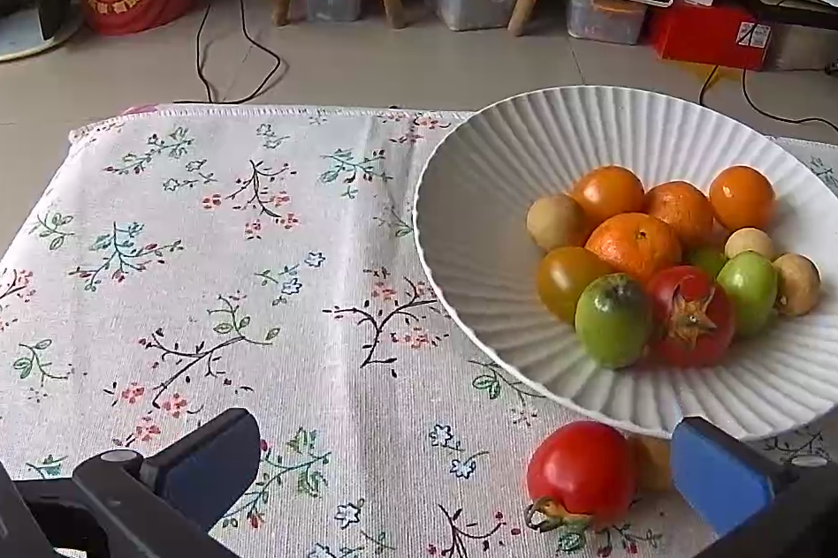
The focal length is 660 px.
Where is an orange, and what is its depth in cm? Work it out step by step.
Pixel: (610, 192)
Opposite edges: (579, 202), (641, 183)
Span in the image = √((641 - 579)² + (202 - 183)²) = 65 px
Real span ≈ 3.0 cm
Depth = focal length · real span / span in the image = 660 · 3.0 / 65 = 30.5 cm
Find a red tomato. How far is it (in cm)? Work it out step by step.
Pixel: (694, 319)
Opposite edges: (689, 265), (693, 367)
Span in the image = √((693 - 689)² + (367 - 265)²) = 102 px
Real span ≈ 3.7 cm
Depth = focal length · real span / span in the image = 660 · 3.7 / 102 = 23.9 cm
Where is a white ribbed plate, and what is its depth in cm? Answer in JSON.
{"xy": [527, 147], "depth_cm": 31.6}
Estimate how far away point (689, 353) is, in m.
0.228
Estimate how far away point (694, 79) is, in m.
1.147
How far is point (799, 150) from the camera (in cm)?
39.1
